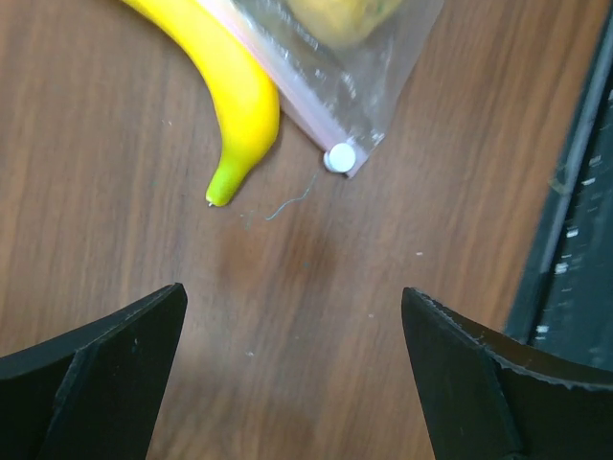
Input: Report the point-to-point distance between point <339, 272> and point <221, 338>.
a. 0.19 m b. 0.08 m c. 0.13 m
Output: b
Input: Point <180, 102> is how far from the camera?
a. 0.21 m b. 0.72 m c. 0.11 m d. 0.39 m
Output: a
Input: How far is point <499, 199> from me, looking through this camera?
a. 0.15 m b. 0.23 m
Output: b
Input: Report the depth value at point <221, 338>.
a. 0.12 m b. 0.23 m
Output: b
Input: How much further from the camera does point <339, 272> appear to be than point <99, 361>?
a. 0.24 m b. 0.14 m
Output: b
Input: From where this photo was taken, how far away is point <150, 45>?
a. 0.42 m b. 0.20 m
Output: b
